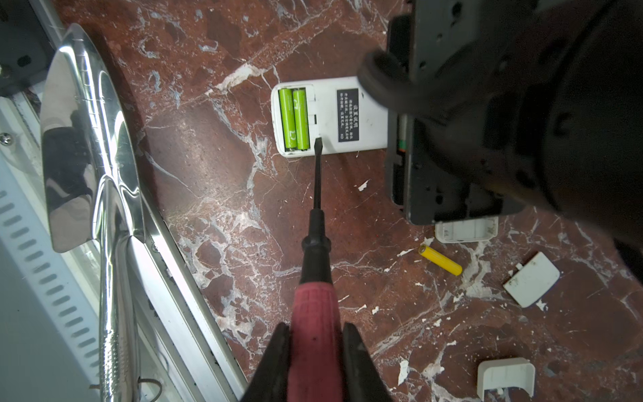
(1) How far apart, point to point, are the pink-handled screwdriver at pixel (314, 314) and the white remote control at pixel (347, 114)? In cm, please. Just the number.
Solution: 14.9
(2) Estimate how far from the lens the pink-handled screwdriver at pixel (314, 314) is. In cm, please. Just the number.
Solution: 8.3
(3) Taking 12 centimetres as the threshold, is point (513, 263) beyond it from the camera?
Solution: Yep.
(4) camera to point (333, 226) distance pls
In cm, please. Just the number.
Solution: 21.7
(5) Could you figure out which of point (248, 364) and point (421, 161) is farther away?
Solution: point (248, 364)
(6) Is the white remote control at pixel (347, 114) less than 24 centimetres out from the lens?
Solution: Yep.
